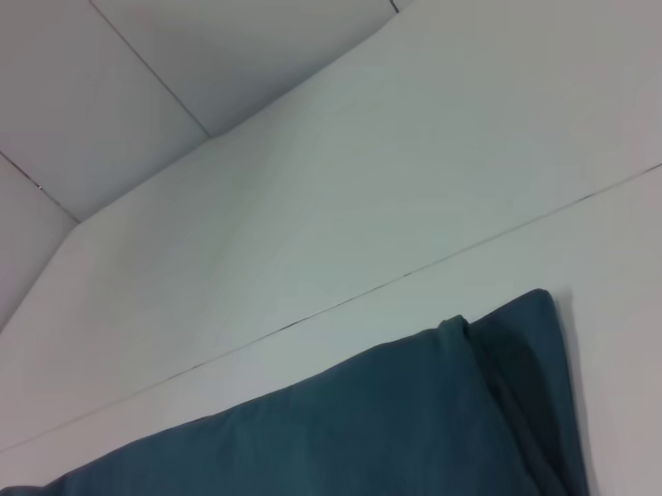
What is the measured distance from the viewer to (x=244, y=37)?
3.125ft

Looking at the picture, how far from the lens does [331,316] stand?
493mm

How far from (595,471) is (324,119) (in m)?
0.615

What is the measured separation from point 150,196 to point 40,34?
303 millimetres

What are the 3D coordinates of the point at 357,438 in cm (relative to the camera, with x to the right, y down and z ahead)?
(1.2, 11.2, 37.4)

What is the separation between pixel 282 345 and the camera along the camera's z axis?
508 mm

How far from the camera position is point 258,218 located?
0.727 m

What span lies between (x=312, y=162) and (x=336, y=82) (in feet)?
0.663

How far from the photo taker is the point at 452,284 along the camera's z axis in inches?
16.95

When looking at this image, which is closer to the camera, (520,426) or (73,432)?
(520,426)

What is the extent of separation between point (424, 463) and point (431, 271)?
0.519ft

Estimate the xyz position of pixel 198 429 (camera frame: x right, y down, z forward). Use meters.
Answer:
(-0.110, 0.142, 0.500)

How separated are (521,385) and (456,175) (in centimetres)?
23.5

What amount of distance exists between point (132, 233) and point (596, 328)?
80.6cm

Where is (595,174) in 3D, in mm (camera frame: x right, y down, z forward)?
(172, -51, 420)

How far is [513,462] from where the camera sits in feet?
0.992

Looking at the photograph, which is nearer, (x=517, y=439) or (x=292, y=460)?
(x=517, y=439)

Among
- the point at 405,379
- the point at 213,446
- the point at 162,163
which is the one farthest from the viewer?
the point at 162,163

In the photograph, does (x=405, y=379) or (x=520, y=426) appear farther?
(x=405, y=379)

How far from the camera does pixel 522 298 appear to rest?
0.370 metres

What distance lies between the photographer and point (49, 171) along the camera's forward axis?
119.5cm

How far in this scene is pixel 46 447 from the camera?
651 millimetres

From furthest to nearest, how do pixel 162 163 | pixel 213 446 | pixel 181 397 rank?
pixel 162 163 → pixel 181 397 → pixel 213 446
